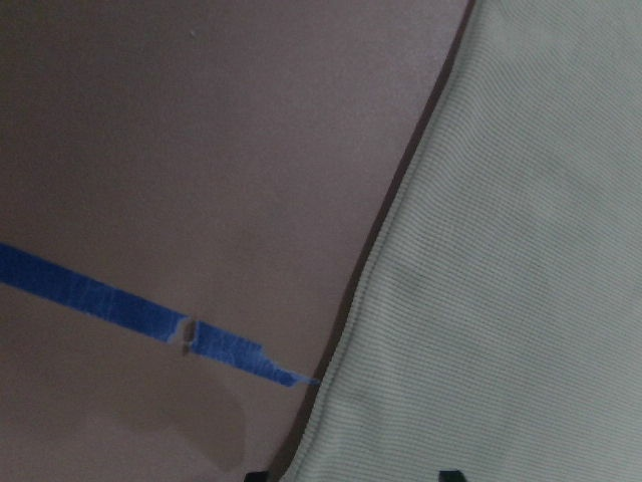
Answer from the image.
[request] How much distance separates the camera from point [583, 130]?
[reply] ~20.8 cm.
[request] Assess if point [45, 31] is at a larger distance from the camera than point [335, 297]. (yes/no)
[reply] No.
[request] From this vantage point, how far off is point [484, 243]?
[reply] ~19.2 cm.
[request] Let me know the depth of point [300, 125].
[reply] ~15.6 cm.
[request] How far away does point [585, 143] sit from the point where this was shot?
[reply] ~21.0 cm.
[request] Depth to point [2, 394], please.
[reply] ~12.9 cm.
